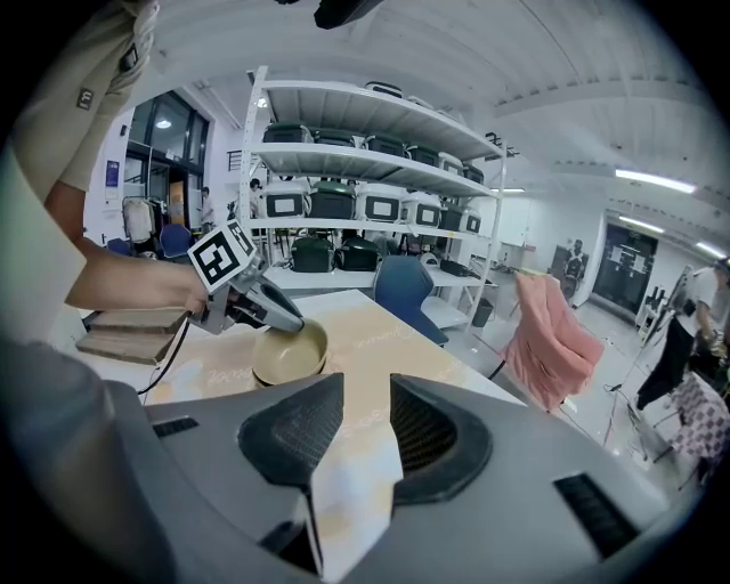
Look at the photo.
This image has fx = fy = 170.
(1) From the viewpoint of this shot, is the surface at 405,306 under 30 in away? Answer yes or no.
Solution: no
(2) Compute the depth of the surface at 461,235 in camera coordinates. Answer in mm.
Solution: Its depth is about 1259 mm.
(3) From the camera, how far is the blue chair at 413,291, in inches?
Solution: Approximately 47.0 in.
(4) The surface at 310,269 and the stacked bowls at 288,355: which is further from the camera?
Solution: The surface at 310,269 is further.
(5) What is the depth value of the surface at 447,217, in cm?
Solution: Close to 126.9 cm.
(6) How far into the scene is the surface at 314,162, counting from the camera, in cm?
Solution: About 99.8 cm.
